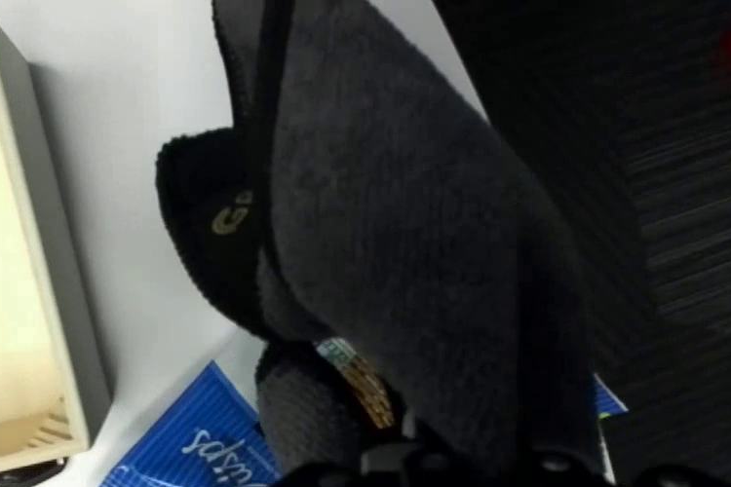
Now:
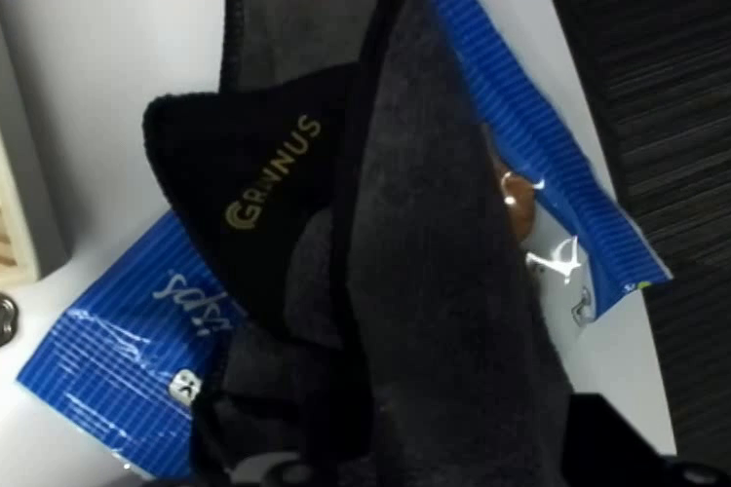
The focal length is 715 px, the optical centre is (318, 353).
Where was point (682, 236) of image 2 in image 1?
[702, 305]
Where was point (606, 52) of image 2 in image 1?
[625, 131]
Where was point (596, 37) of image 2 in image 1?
[616, 117]
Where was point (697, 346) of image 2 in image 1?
[717, 413]
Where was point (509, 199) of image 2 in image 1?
hidden
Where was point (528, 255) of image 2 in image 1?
hidden
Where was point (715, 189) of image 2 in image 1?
out of view
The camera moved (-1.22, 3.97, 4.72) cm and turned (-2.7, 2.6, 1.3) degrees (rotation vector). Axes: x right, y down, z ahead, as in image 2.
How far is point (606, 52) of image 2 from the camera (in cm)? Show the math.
In image 1: (625, 131)
Lens distortion: small
Without the rotation = (625, 131) rotated by (2.7, -2.6, -1.3) degrees = (586, 91)
Disparity in y = 91 − 52 = 39 px
Pixels from centre = 91 − 353 = -262 px
Depth = (focal length × move down − pixels from centre × move ahead) / disparity = (715 × 3.97 − (-262) × 4.72) / 39 = (2838.55 − (-1236.64)) / 39 = 4075.19 / 39 = 104.5 cm
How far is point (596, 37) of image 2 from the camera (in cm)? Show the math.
In image 1: (616, 117)
Lens distortion: small
Without the rotation = (616, 117) rotated by (2.7, -2.6, -1.3) degrees = (578, 77)
Disparity in y = 77 − 37 = 40 px
Pixels from centre = 77 − 353 = -276 px
Depth = (focal length × move down − pixels from centre × move ahead) / disparity = (715 × 3.97 − (-276) × 4.72) / 40 = (2838.55 − (-1302.72)) / 40 = 4141.27 / 40 = 103.5 cm
